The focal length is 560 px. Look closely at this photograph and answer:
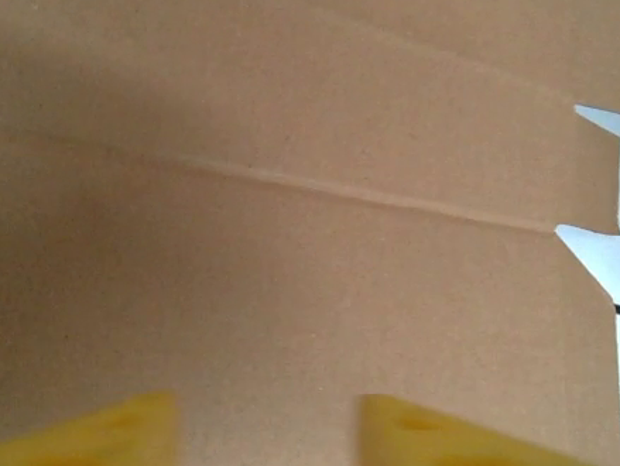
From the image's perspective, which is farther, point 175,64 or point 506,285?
point 506,285

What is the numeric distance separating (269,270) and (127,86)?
6.6 cm

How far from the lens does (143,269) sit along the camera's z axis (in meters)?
0.15

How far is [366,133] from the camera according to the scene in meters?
0.19

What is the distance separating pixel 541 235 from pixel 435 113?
0.07 meters

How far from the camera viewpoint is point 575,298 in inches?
9.28

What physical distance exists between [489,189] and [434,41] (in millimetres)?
60

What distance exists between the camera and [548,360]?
22.3 centimetres

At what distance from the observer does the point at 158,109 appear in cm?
15.5

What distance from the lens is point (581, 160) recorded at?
251 millimetres

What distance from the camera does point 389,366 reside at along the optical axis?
0.602 feet

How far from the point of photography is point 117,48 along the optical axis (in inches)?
5.92

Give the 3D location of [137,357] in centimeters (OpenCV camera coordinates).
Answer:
(-4.5, 3.3, 14.3)

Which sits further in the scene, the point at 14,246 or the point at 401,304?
the point at 401,304

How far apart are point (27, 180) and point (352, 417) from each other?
0.12 metres

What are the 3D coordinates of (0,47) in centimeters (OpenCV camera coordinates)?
(-7.9, -4.8, 13.4)

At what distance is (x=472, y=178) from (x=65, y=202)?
0.478ft

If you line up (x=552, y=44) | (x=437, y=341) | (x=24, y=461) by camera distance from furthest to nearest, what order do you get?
(x=552, y=44) → (x=437, y=341) → (x=24, y=461)

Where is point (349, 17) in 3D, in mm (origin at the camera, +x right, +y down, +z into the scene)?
(14, -75, 195)

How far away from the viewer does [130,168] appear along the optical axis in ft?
0.49

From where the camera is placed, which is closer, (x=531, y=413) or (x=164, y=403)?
(x=164, y=403)

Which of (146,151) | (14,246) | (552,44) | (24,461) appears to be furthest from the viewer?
(552,44)
